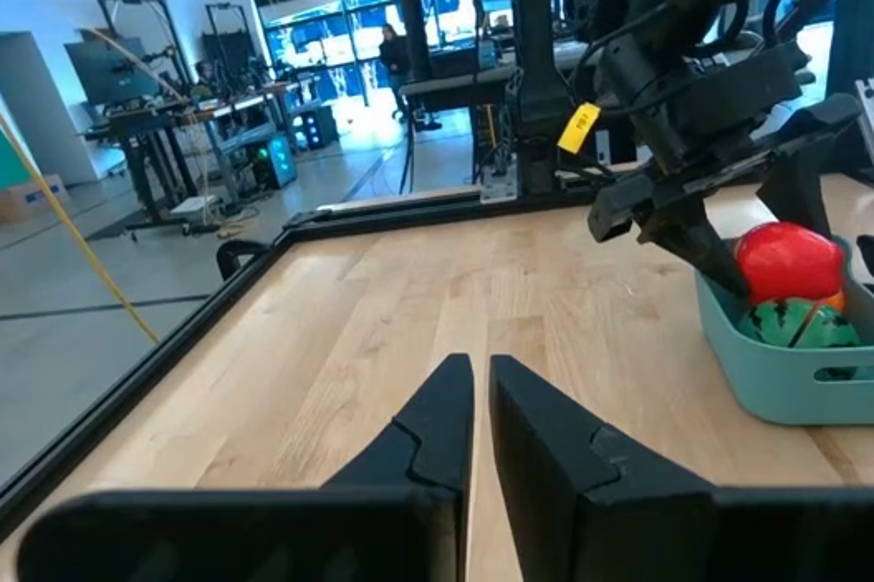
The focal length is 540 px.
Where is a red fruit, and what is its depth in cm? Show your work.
Location: (788, 260)
Opposite edges: (787, 224), (792, 296)
Span in the image = √((792 − 787)² + (296 − 224)²) = 72 px
Actual span ≈ 4.7 cm
Distance = focal length × actual span / span in the image = 540 × 4.7 / 72 = 35.2 cm
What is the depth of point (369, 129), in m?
5.227
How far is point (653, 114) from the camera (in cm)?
35.4
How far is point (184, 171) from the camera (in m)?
4.650
